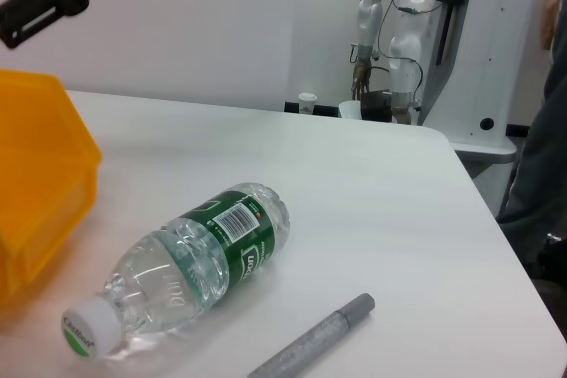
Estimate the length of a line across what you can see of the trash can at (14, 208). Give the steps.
Actual size ≈ 17.2 cm
Edges: (14, 72), (14, 314)
Apparent size = 314 − 72 = 242 px
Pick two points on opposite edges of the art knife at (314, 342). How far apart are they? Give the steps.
Actual size ≈ 1.5 cm
Edges: (306, 332), (322, 353)
Apparent size = √((322 − 306)² + (353 − 332)²) = 26 px
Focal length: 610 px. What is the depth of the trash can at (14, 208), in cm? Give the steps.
Distance from the camera = focal length × actual size ÷ apparent size = 610 × 17.2 ÷ 242 = 43.4 cm
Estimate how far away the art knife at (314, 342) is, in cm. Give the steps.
Distance from the camera = focal length × actual size ÷ apparent size = 610 × 1.5 ÷ 26 = 35.2 cm
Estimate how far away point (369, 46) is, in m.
2.33
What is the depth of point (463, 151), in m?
2.06
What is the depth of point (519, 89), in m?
2.70
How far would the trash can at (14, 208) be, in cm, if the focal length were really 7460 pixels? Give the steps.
Distance from the camera = focal length × actual size ÷ apparent size = 7460 × 17.2 ÷ 242 = 530.2 cm
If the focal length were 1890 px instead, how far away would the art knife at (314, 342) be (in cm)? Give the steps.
Distance from the camera = focal length × actual size ÷ apparent size = 1890 × 1.5 ÷ 26 = 109.0 cm
